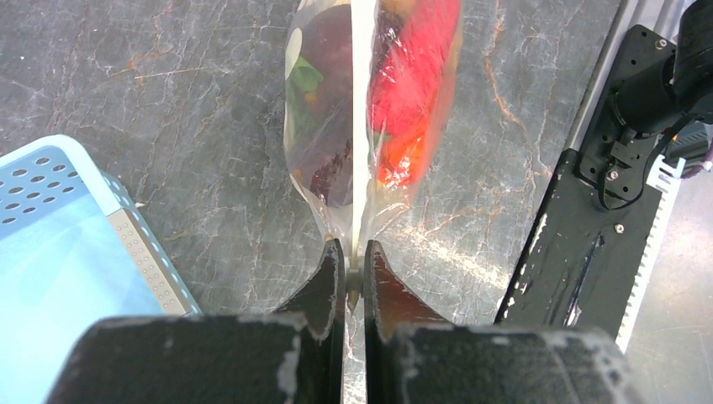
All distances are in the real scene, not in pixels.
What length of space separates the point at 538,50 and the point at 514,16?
4.5cm

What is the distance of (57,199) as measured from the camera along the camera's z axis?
11.16 inches

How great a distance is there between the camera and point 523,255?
354mm

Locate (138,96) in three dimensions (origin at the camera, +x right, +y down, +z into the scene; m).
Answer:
(-0.200, -0.095, 0.323)

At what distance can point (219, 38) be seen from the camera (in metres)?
0.342

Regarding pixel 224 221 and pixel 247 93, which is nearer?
pixel 224 221

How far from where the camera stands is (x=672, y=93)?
0.324 m

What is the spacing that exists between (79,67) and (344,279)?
358 mm

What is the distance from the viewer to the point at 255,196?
32.4 cm

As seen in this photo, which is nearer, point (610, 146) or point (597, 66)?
point (610, 146)

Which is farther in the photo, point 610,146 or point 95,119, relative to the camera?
point 610,146

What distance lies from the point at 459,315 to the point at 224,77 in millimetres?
309

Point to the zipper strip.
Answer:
(360, 126)

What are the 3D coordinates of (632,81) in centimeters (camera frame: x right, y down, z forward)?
(27.2, -12.2, 36.2)

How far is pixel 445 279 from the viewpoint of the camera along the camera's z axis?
337 mm

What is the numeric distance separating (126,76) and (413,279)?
318 millimetres

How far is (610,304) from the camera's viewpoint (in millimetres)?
354

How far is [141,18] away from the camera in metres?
0.334
